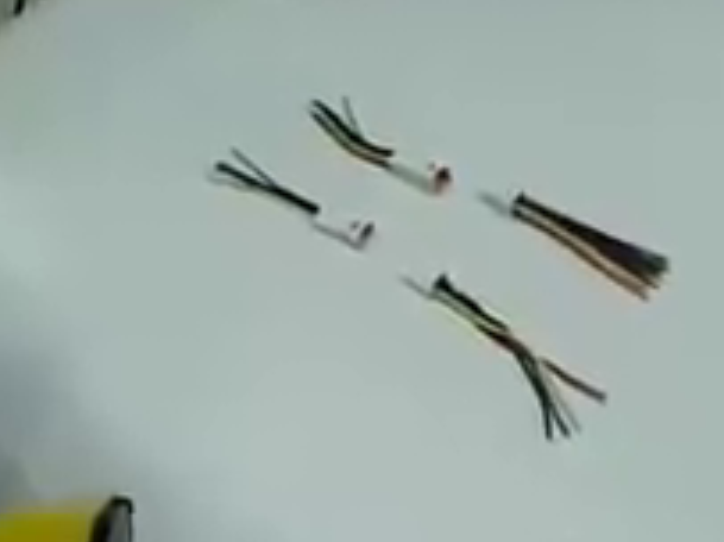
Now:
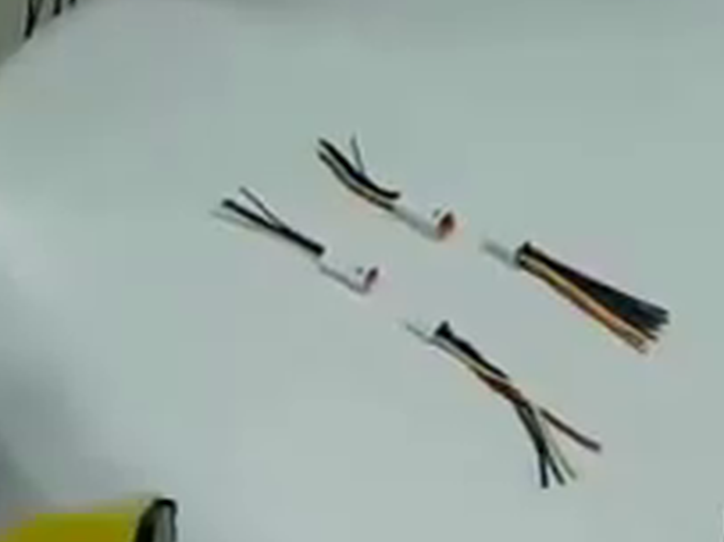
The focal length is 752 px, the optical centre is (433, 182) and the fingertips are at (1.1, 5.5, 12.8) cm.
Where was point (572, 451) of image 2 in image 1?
[577, 401]
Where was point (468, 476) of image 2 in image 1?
[466, 430]
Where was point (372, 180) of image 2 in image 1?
[366, 138]
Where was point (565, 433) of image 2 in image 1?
[569, 383]
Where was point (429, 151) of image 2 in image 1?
[422, 108]
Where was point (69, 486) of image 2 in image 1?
[53, 466]
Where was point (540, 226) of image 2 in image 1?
[536, 177]
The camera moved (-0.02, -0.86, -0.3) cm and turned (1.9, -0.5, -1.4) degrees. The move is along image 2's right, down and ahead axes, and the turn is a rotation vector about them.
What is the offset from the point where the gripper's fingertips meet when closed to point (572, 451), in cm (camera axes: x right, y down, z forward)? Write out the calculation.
In image 1: (577, 401)
Lens distortion: too large to triangulate
Estimated depth ≈ 23.9 cm
Right of the camera ≈ 4.7 cm
Down from the camera ≈ 9.0 cm
Offset = (right, down, depth) - fingertips = (4.7, 9.0, 23.9) - (1.1, 5.5, 12.8) = (3.6, 3.5, 11.1) cm
Between the fingers? no
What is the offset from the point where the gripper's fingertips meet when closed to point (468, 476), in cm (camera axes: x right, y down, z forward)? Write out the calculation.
In image 1: (466, 430)
Lens distortion: too large to triangulate
Estimated depth ≈ 24.0 cm
Right of the camera ≈ 1.2 cm
Down from the camera ≈ 9.9 cm
Offset = (right, down, depth) - fingertips = (1.2, 9.9, 24.0) - (1.1, 5.5, 12.8) = (0.1, 4.4, 11.2) cm
Between the fingers? no
